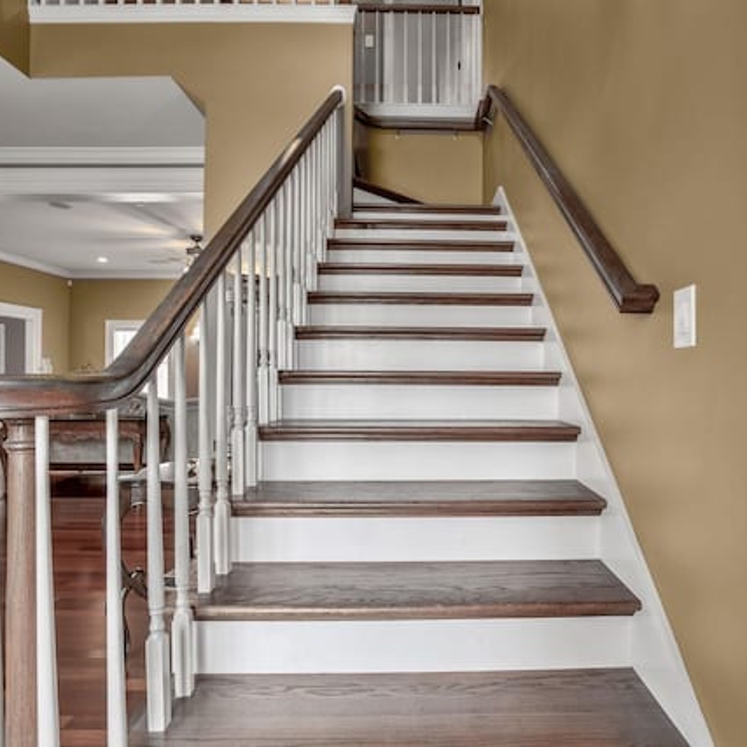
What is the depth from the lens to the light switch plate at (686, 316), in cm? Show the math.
Edges: (685, 286), (684, 348)
Real span across the line of sight ~ 13.9 cm
Span in pixels = sqrt((685 - 684)**2 + (348 - 286)**2) = 62 px
Focal length ~ 650 px
Distance = focal length * real span / span in pixels = 650 * 13.9 / 62 = 145.7 cm
